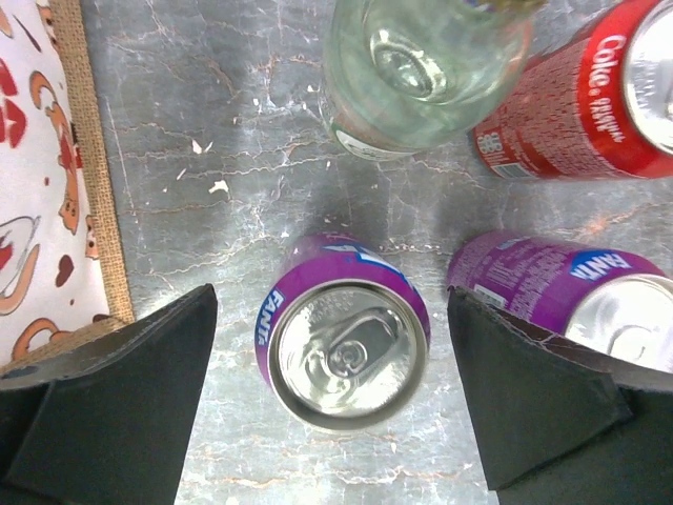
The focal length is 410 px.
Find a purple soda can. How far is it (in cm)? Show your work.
Location: (342, 328)
Edge pixels: (302, 420), (383, 260)
Size in the image = √((383 - 302)² + (420 - 260)²) = 179 px
Real size ≈ 6.1 cm
Distance from the camera = focal length × real size / size in the image = 410 × 6.1 / 179 = 14.0 cm
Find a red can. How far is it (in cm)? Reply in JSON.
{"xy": [587, 113], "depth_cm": 14.2}
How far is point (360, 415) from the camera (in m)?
0.140
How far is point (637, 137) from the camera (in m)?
0.134
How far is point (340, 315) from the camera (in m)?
0.134
